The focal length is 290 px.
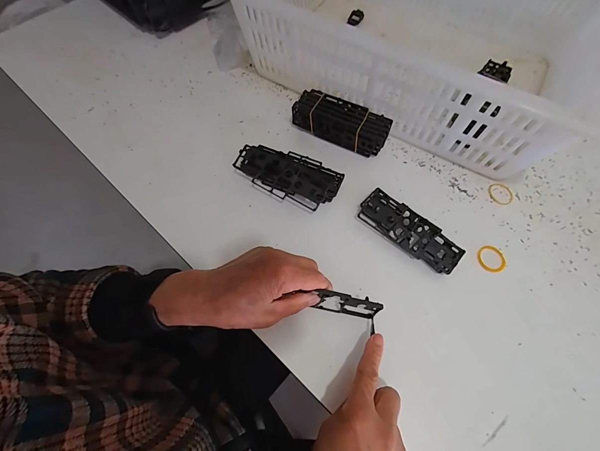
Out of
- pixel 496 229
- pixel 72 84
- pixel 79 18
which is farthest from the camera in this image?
pixel 79 18

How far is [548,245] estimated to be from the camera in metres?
0.358

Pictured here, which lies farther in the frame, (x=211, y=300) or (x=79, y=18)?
(x=79, y=18)

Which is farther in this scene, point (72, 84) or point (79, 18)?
point (79, 18)

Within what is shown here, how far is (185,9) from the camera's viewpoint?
520 millimetres

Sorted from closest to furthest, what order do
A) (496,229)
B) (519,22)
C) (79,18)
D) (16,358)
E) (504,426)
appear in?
(16,358) → (504,426) → (496,229) → (519,22) → (79,18)

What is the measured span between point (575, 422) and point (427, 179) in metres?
0.290

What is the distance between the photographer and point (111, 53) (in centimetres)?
48.6

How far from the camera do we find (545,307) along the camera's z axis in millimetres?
325

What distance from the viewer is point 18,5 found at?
2.055ft

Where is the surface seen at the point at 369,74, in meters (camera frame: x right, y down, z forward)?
(0.084, -0.183, 0.356)

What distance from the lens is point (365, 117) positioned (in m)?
0.390

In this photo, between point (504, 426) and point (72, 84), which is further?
point (72, 84)

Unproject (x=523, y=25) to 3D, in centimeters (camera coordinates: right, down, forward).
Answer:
(38.1, -34.1, 50.3)

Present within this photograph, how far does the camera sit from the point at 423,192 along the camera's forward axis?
38.8 centimetres

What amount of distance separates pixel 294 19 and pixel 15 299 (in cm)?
39.7

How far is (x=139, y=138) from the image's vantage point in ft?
1.402

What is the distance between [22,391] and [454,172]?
0.476 metres

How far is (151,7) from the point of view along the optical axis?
497mm

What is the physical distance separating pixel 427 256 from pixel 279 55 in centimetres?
33.4

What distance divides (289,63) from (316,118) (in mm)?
94

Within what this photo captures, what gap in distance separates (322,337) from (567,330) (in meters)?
0.262

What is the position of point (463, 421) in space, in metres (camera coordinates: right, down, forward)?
(0.155, 0.186, 0.279)
